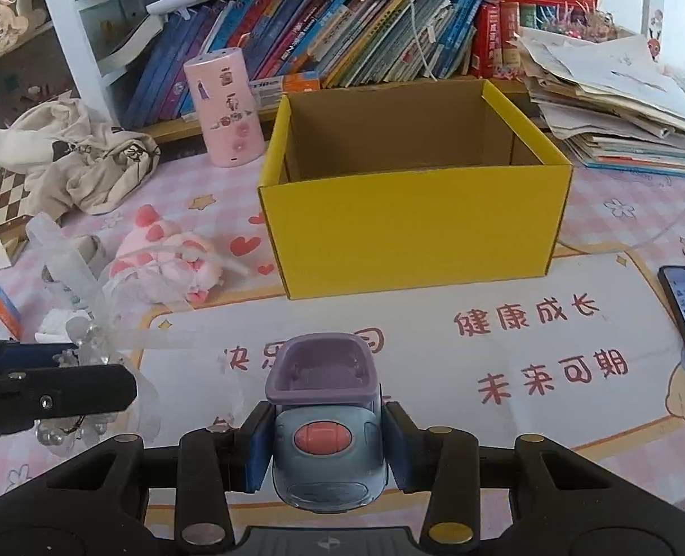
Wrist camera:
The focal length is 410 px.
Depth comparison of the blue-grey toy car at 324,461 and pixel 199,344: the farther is pixel 199,344.
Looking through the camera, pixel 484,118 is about 46 centimeters away.
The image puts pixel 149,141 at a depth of 60 centimeters.
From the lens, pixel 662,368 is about 28 centimeters away.
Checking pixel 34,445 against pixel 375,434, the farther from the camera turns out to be pixel 34,445.
